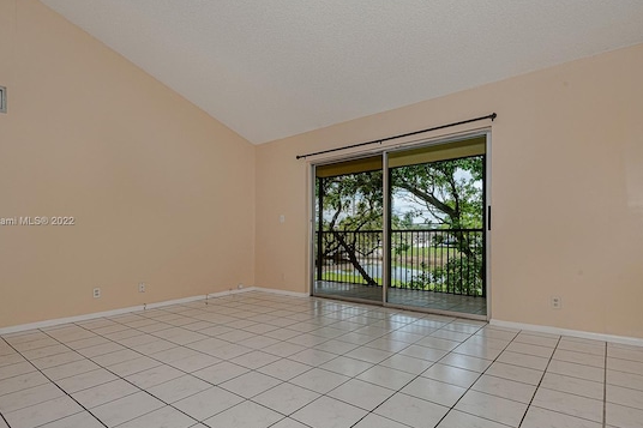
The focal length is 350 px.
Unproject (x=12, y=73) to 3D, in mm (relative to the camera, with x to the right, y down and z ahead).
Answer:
(-3181, -1443, 3475)

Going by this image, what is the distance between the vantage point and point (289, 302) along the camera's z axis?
16.5 ft

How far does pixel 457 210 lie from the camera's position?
5.15 m

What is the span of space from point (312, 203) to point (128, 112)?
285cm

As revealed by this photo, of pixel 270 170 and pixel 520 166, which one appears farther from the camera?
pixel 270 170

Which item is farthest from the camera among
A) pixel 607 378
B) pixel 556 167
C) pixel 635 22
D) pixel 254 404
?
pixel 556 167

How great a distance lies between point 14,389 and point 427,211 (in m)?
4.86

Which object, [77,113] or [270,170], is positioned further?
[270,170]

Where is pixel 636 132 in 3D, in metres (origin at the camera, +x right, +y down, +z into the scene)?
(2.76, -0.71, 3.22)

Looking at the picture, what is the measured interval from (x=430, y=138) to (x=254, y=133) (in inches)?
114

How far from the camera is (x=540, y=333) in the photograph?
11.5 ft

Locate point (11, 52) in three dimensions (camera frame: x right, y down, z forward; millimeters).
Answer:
(-3190, -1663, 3475)

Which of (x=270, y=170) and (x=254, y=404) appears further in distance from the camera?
(x=270, y=170)

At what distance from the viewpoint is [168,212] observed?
15.8ft

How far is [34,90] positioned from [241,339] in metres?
3.43

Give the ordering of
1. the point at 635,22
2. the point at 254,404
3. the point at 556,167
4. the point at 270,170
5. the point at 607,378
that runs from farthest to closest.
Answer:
the point at 270,170 → the point at 556,167 → the point at 635,22 → the point at 607,378 → the point at 254,404

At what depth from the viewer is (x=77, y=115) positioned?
393cm

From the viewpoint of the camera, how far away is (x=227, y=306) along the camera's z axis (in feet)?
15.6

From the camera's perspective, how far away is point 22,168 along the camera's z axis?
3.50 metres

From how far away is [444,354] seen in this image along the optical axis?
2883mm

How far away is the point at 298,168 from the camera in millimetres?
5682

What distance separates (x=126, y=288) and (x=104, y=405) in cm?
267

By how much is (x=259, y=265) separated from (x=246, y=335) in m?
2.71
